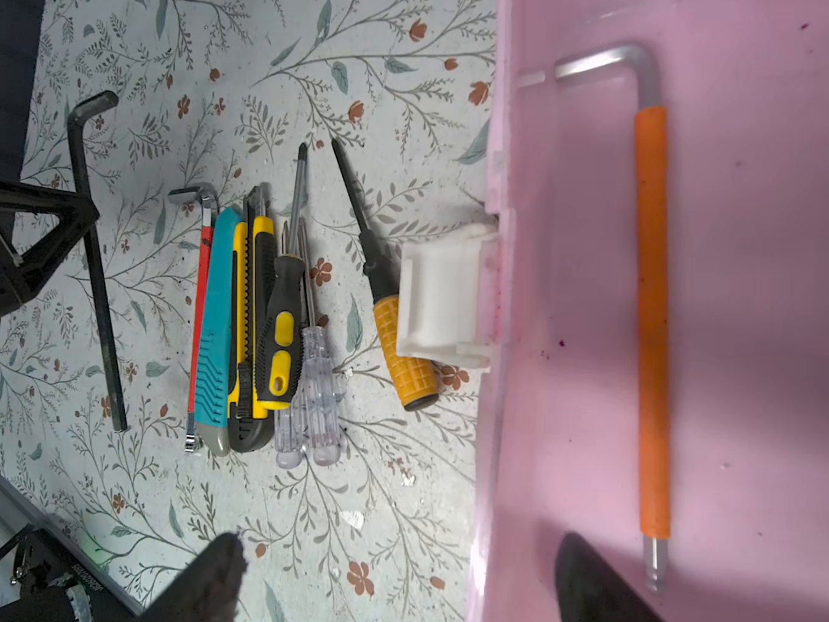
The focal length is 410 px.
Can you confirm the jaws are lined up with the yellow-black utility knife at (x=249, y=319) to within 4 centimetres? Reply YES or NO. NO
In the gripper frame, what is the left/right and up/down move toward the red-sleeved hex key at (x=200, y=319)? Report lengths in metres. Go 0.140 metres to the left and 0.045 metres down.
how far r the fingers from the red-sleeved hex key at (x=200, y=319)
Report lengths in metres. About 0.254 metres straight-line.
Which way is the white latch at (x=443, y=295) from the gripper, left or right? From what I can see, right.
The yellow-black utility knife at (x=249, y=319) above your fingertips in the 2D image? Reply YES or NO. YES.
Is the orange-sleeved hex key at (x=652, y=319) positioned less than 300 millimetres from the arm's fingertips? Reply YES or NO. YES
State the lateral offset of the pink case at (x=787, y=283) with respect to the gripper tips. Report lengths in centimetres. 14.3 centimetres to the right.
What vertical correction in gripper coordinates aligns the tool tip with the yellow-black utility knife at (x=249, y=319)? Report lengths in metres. You'd move 0.034 metres down.
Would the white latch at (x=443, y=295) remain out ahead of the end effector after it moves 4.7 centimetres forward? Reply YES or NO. YES
